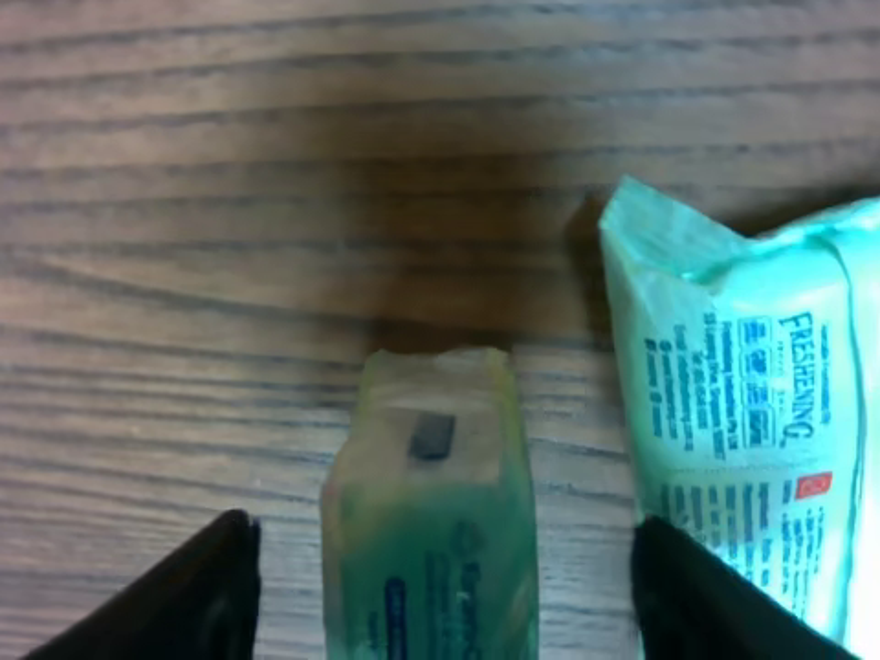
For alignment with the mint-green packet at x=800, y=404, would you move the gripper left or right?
right

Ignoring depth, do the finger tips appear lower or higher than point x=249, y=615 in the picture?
higher

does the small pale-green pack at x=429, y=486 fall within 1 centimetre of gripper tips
no

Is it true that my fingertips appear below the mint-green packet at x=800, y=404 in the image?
yes

